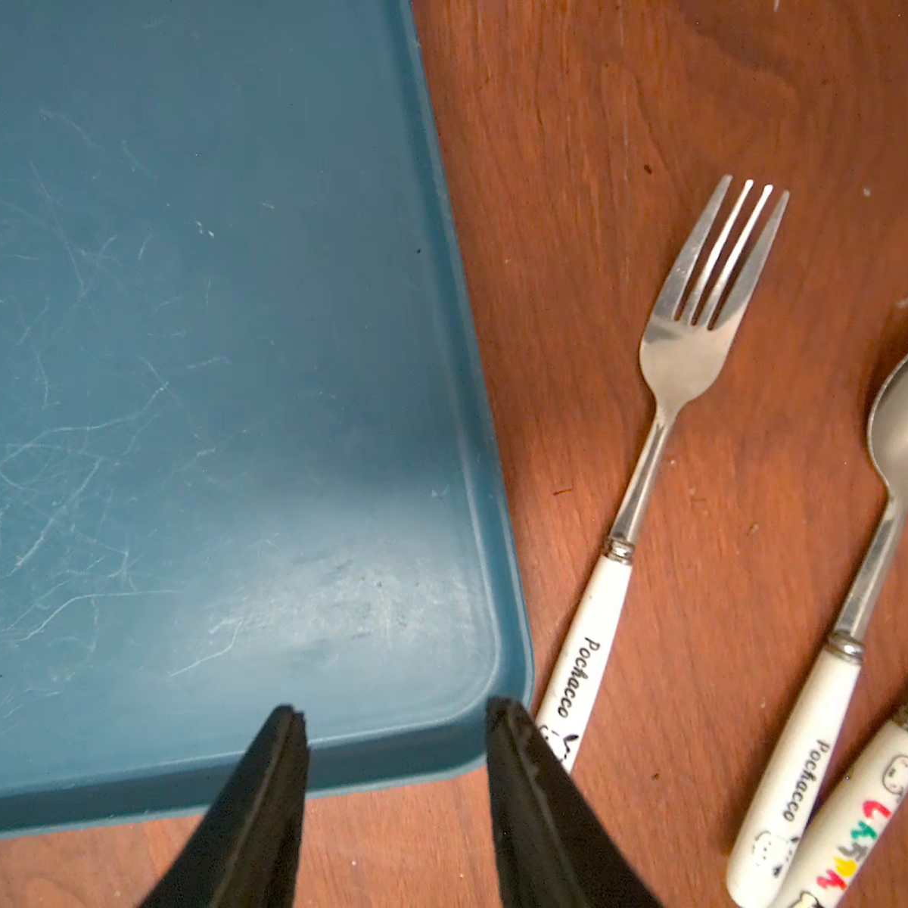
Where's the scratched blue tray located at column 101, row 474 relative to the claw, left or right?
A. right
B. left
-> B
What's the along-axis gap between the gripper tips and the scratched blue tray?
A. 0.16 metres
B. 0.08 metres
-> B
